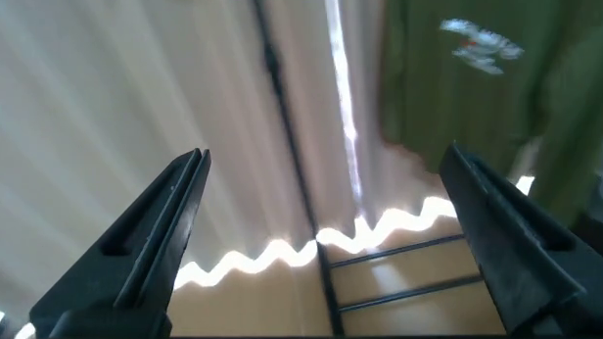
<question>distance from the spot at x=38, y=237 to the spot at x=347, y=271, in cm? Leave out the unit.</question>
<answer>101.8</answer>
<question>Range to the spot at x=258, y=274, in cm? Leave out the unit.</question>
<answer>121.1</answer>
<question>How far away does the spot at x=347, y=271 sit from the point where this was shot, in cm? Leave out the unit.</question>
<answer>113.4</answer>
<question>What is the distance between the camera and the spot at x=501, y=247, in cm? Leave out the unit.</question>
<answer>11.6</answer>
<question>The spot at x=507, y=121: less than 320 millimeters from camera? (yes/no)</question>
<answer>No</answer>
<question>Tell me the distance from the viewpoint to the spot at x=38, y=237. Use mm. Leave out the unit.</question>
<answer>1009</answer>
